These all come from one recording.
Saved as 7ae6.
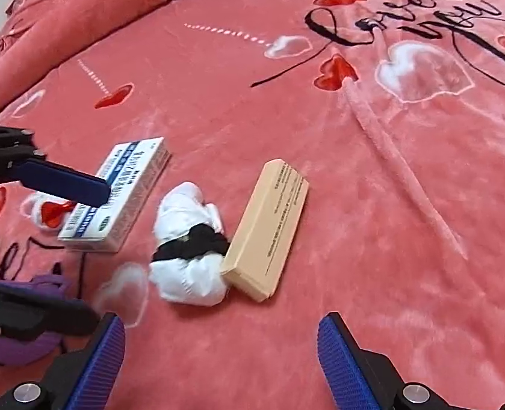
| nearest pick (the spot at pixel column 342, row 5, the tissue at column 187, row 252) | The tissue at column 187, row 252 |
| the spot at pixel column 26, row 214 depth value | 33.9 cm |
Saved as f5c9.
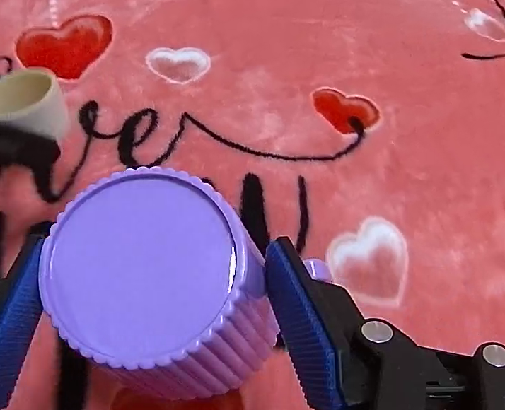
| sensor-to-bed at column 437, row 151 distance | 27.4 cm |
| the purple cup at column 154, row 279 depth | 10.4 cm |
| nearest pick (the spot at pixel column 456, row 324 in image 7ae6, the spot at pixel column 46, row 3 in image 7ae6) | The spot at pixel column 456, row 324 in image 7ae6 |
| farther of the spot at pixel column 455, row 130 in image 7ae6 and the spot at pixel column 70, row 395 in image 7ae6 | The spot at pixel column 455, row 130 in image 7ae6 |
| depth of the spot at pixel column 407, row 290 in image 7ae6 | 17.8 cm |
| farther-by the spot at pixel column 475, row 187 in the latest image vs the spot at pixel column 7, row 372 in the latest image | 18.3 cm |
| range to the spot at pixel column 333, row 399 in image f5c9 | 7.2 cm |
